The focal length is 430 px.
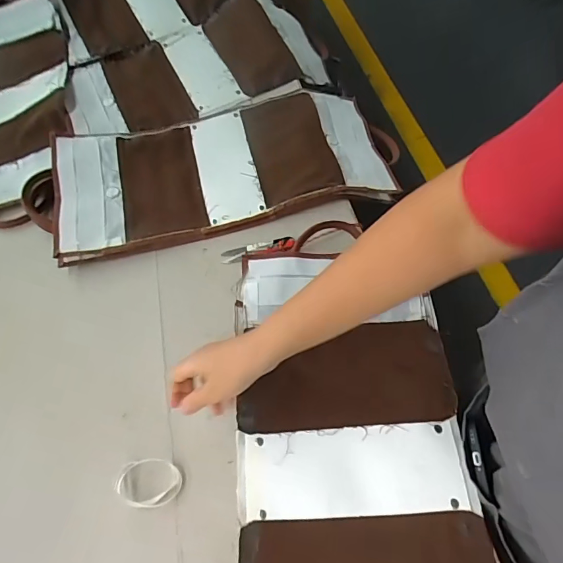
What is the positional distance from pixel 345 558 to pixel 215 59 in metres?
0.813

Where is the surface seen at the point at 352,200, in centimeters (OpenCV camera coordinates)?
(10.7, -12.3, 64.4)

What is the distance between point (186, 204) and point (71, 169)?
197 mm

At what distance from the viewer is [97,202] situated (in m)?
0.653

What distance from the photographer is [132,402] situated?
527 mm

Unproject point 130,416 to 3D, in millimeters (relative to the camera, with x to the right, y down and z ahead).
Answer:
(-183, 163, 516)

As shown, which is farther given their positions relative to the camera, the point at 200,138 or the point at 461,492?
the point at 200,138

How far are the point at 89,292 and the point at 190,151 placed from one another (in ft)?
0.911

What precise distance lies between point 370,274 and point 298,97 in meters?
0.478

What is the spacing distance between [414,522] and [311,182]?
44.7cm

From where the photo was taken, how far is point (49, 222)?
62.8 centimetres

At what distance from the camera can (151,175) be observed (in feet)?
2.133

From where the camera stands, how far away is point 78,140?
692mm

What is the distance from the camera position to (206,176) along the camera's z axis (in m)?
0.670

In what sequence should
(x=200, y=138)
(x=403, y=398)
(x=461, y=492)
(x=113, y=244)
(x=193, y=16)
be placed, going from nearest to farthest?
(x=461, y=492)
(x=403, y=398)
(x=113, y=244)
(x=200, y=138)
(x=193, y=16)

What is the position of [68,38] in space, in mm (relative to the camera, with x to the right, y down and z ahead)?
(-434, -496, 868)

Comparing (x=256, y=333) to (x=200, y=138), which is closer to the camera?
(x=256, y=333)

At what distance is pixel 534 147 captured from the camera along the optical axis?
0.272 metres

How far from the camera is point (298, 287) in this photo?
53.5 cm

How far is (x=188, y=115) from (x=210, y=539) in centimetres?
65.3

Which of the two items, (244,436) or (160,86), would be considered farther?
(160,86)

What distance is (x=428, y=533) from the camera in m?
0.428

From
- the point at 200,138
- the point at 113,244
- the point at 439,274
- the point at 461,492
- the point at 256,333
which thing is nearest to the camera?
the point at 439,274
